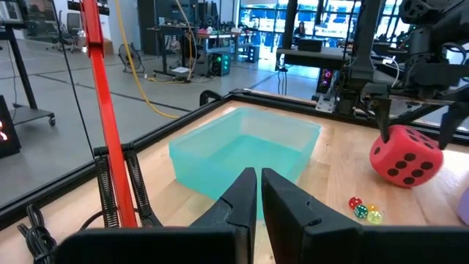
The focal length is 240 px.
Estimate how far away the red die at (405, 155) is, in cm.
41.6
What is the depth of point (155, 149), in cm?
48.5
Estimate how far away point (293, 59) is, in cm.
117.7
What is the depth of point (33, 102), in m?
2.436
